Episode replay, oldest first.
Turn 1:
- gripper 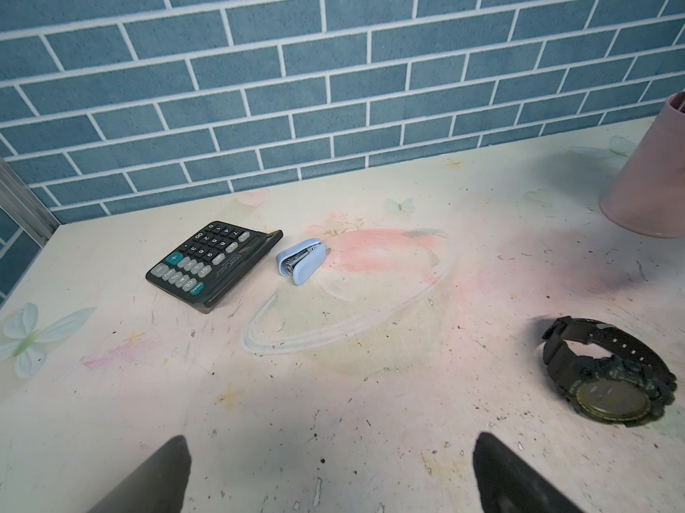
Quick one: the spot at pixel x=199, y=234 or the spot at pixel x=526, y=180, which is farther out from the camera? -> the spot at pixel x=526, y=180
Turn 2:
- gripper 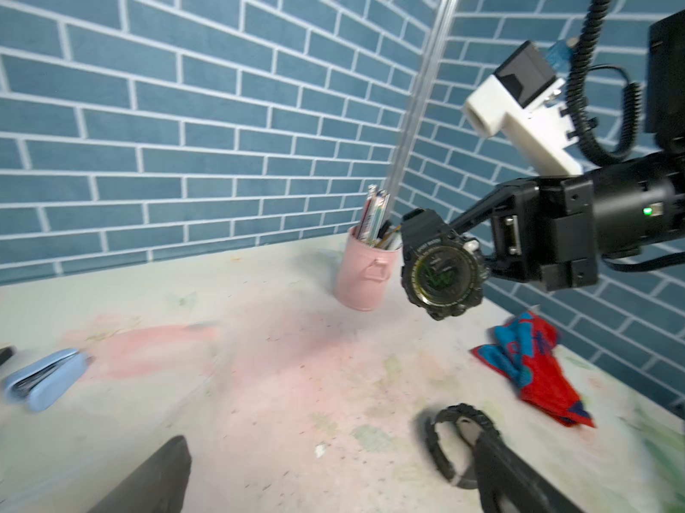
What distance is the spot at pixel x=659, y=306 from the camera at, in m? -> approximately 0.530 m
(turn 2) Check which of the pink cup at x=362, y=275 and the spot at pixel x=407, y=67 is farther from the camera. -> the spot at pixel x=407, y=67
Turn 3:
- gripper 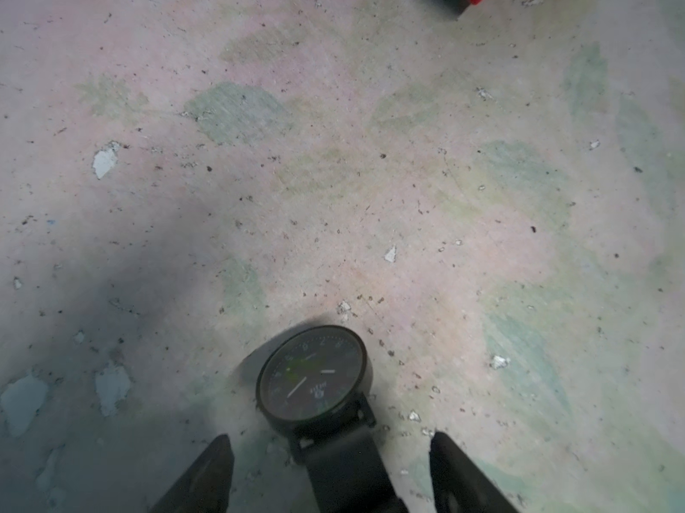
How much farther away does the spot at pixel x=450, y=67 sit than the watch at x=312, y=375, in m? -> approximately 0.060 m
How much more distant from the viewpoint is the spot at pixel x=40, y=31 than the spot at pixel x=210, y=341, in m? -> approximately 0.023 m
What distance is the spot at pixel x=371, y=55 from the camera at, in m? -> approximately 0.147 m
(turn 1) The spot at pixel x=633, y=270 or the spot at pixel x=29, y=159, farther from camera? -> the spot at pixel x=29, y=159
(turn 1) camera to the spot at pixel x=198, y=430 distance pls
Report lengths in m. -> approximately 0.222 m
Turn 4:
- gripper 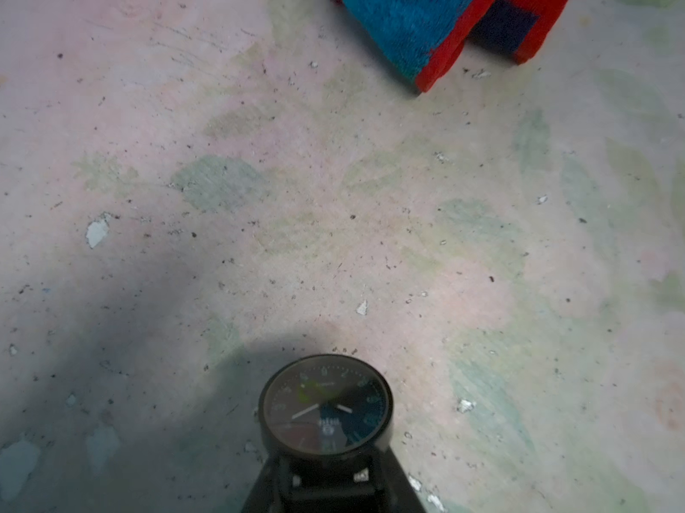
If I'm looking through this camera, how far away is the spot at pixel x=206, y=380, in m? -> approximately 0.122 m
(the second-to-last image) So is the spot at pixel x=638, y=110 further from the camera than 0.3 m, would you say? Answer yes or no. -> no
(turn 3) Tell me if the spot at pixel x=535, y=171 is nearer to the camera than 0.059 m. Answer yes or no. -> no
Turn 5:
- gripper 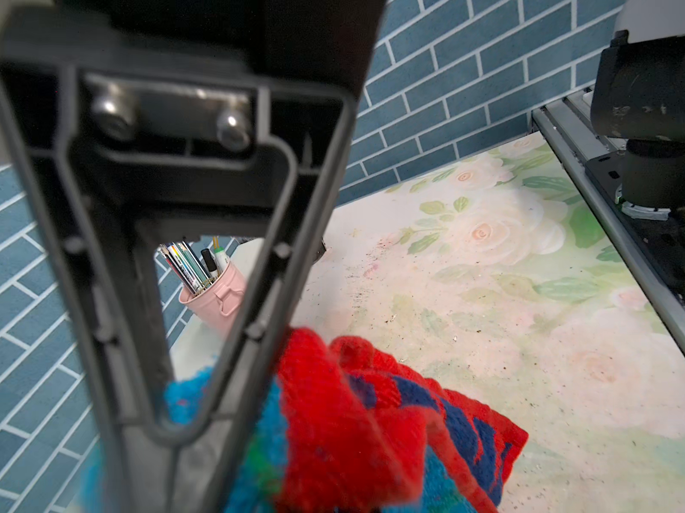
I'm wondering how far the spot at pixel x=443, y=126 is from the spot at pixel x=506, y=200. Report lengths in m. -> approximately 0.222 m
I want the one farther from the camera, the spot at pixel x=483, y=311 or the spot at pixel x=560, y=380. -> the spot at pixel x=483, y=311
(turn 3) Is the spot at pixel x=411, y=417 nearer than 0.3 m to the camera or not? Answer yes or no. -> yes
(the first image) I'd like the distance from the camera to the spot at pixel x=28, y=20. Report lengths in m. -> approximately 0.337 m
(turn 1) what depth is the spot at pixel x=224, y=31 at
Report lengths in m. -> approximately 0.380 m
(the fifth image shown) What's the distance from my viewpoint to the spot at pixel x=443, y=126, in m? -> approximately 0.564 m
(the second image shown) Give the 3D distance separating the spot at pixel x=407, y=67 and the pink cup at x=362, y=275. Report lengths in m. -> approximately 0.542 m
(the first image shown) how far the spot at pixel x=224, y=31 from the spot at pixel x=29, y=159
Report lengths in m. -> approximately 0.343 m
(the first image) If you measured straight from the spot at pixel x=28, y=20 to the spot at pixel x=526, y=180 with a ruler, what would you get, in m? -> approximately 0.668 m
